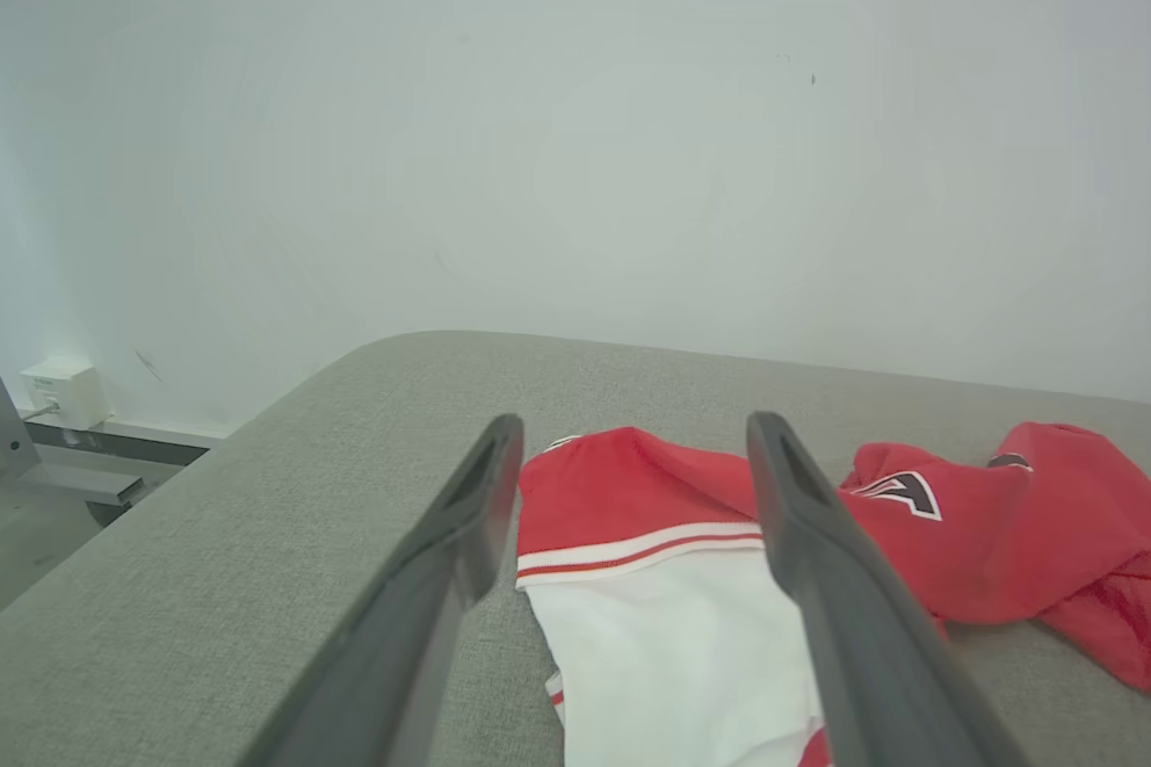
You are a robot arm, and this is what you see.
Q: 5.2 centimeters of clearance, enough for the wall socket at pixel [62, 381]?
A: no
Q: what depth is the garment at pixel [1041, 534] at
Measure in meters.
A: 0.267 meters
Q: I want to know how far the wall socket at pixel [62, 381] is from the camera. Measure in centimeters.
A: 80.0 centimeters
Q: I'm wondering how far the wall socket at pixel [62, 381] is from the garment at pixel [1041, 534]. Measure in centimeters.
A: 116.9 centimeters
